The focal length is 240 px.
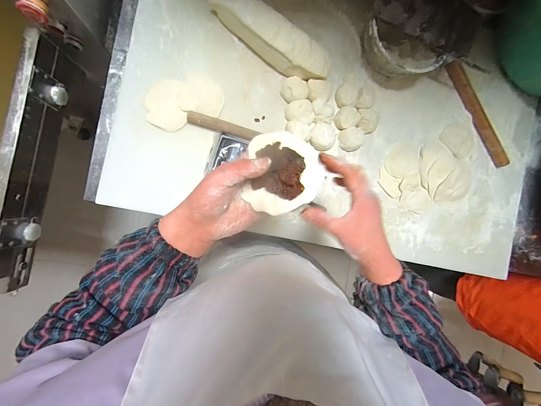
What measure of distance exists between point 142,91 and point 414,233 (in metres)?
0.687

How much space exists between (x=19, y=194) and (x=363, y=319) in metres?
0.704

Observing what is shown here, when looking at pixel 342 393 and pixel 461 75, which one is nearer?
pixel 342 393

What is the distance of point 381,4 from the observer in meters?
0.470

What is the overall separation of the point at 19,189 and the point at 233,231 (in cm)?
55.4

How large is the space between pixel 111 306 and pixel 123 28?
0.558m

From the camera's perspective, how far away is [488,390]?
77.8 centimetres

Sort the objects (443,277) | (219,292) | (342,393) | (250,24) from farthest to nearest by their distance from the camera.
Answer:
1. (443,277)
2. (250,24)
3. (219,292)
4. (342,393)

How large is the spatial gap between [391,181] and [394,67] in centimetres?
24.2

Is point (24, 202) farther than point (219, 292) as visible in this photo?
Yes

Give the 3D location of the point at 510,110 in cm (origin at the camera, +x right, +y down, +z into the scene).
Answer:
(61.6, -23.8, 61.2)

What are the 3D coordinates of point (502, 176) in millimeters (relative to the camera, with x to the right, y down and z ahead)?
(603, -68, 621)

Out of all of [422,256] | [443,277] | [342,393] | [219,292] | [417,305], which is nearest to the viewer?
[342,393]

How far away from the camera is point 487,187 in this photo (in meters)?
0.618

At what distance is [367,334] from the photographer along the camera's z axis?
0.227 metres

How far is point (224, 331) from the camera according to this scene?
18.2 centimetres

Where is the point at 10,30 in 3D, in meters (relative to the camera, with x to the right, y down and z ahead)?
(-0.655, -0.434, 0.601)

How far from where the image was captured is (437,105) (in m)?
0.588

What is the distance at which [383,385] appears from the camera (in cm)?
16.8

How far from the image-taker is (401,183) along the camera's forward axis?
0.569 m

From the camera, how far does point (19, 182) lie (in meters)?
0.509

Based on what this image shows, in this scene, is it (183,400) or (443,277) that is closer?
(183,400)

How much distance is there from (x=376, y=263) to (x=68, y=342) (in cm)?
33.1
